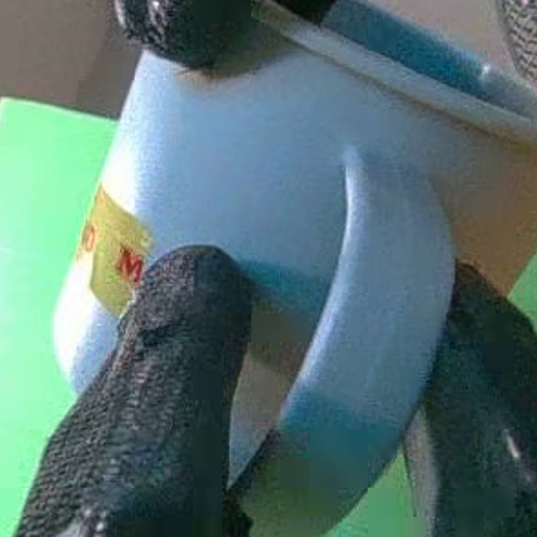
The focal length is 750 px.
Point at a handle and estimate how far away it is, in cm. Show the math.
Pixel: (357, 388)
Edges: (309, 347), (425, 385)
Size in pixels = sqrt((425 - 309)^2 + (385 - 347)^2) = 122 px
True size ≈ 1.2 cm
Depth = focal length * true size / size in pixels = 750 * 1.2 / 122 = 7.4 cm
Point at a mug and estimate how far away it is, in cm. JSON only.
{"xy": [350, 153], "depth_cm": 9.5}
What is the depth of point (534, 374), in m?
0.07
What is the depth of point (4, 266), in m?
0.38
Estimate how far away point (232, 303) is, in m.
0.09
